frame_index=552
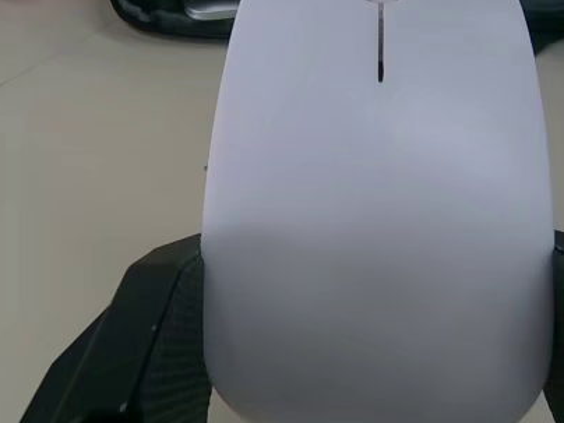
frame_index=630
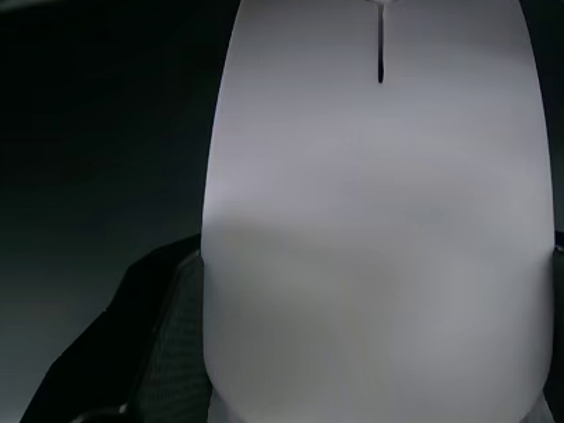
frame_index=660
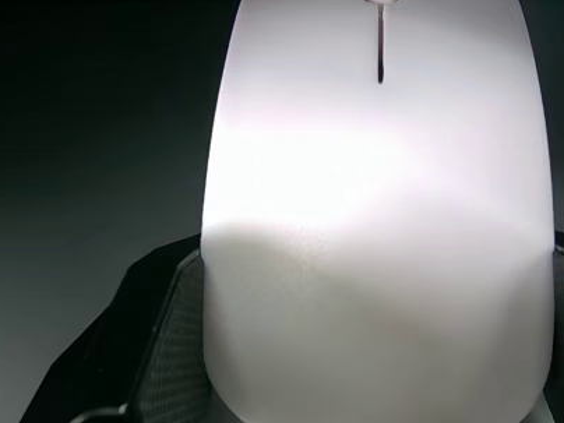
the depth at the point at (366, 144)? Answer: About 0.077 meters.
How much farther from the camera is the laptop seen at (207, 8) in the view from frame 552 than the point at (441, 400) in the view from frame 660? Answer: 0.231 meters.
